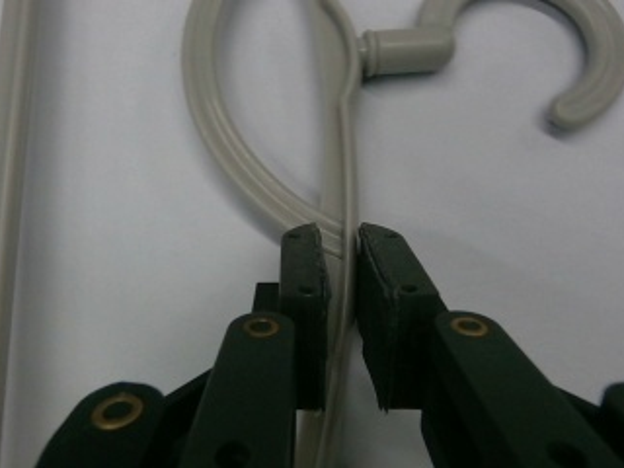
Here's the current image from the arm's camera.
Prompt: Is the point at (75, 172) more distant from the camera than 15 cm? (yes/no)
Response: No

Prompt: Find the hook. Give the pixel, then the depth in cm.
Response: (607, 63), 13 cm

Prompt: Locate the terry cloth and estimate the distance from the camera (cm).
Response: I can't find the terry cloth in this picture.

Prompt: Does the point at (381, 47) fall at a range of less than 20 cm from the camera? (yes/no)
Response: Yes

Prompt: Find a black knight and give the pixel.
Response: This photo doesn't show any black knight.

